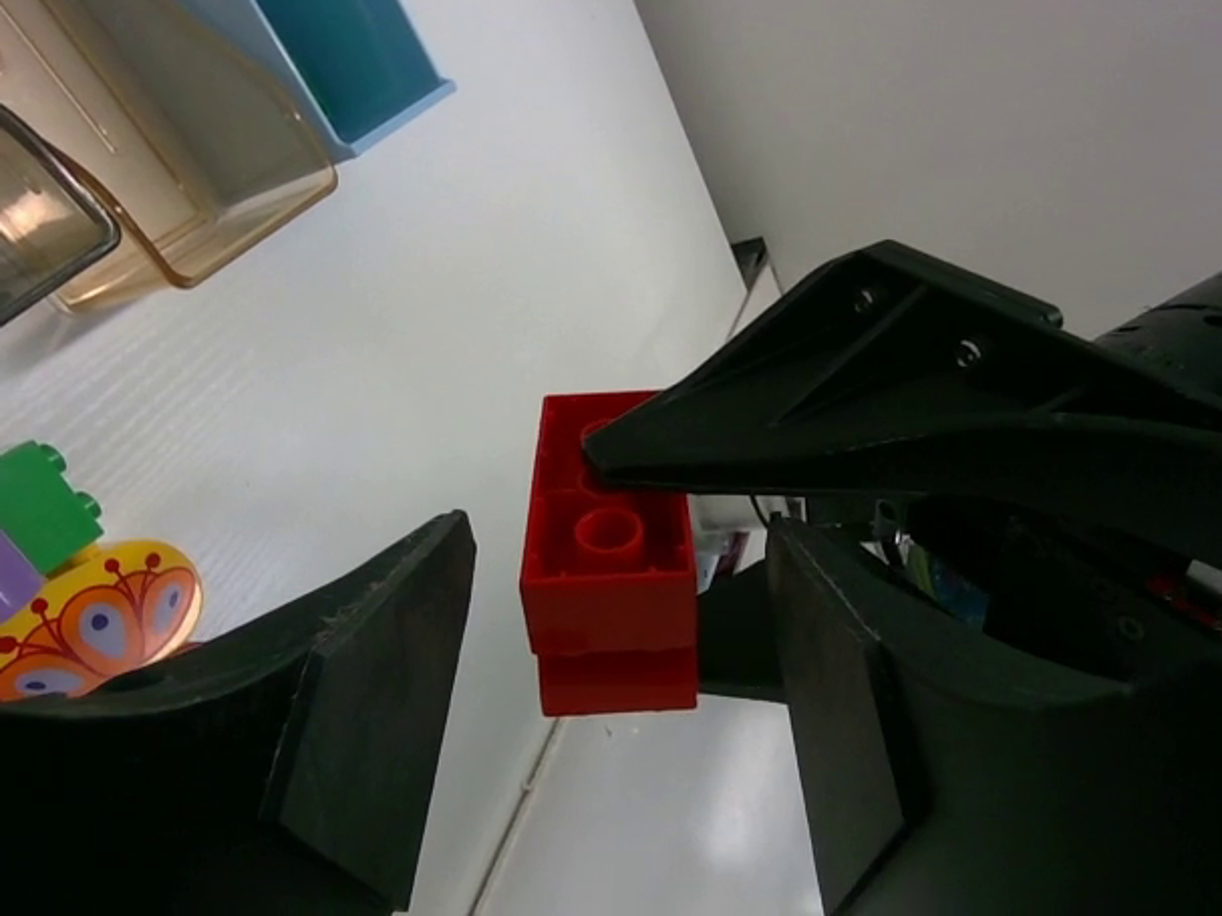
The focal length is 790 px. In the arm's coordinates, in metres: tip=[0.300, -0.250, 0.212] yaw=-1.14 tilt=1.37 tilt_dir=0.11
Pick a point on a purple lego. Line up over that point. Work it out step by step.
Purple lego: at (21, 578)
Spot straight below the gripper: (597, 534)
Error right in the image ~ -0.042 m
Error up in the image ~ -0.002 m
Image right, in the arm's axes = (cos(yaw), sin(yaw)) = (cos(-1.14), sin(-1.14)) = (0.418, -0.909)
Image up, in the arm's axes = (-sin(yaw), cos(yaw)) = (0.909, 0.418)
Move = error right * image right + error up * image up = -0.042 * (0.418, -0.909) + (-0.002) * (0.909, 0.418) = (-0.019, 0.037) m
Goal = tip + move = (0.300, -0.250) + (-0.019, 0.037) = (0.281, -0.213) m
Distance to move = sqrt((-0.019)**2 + 0.037**2) = 0.042 m
Lined up before moving (within 0.02 m)? 0.042 >= 0.02, so no
